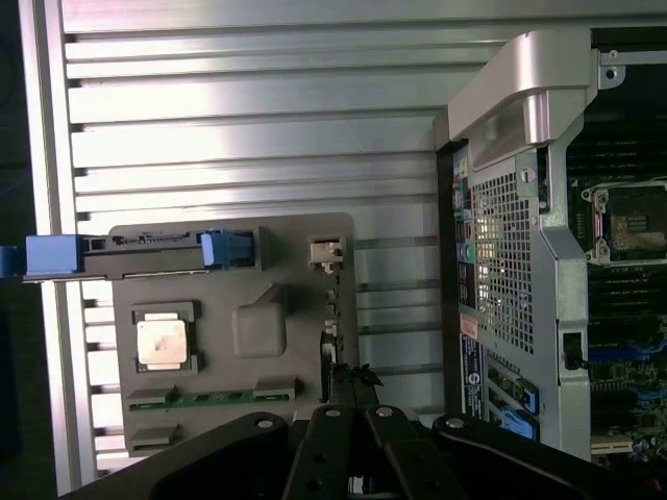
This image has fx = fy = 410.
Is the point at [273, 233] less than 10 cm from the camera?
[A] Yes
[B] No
B
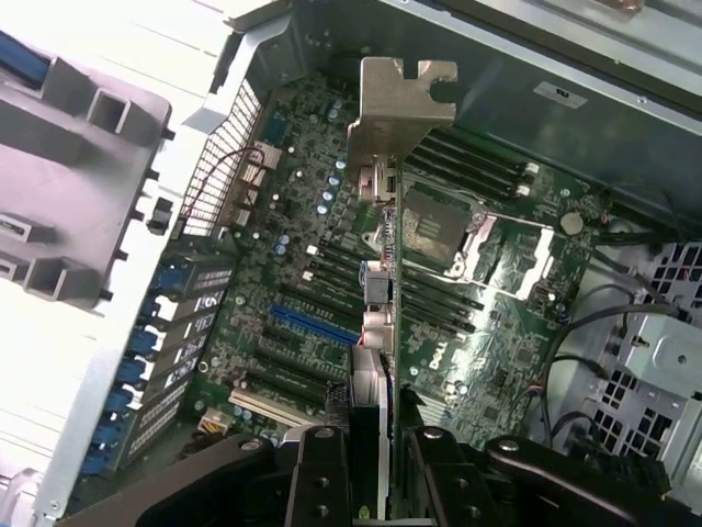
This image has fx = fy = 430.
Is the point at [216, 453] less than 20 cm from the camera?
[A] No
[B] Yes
B
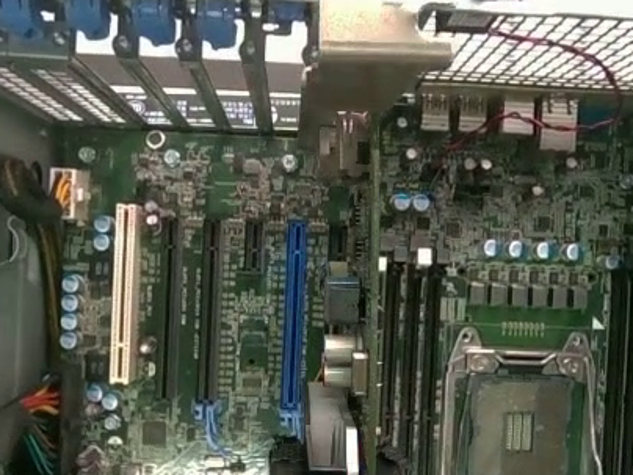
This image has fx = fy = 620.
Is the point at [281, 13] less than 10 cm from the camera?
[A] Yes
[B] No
B
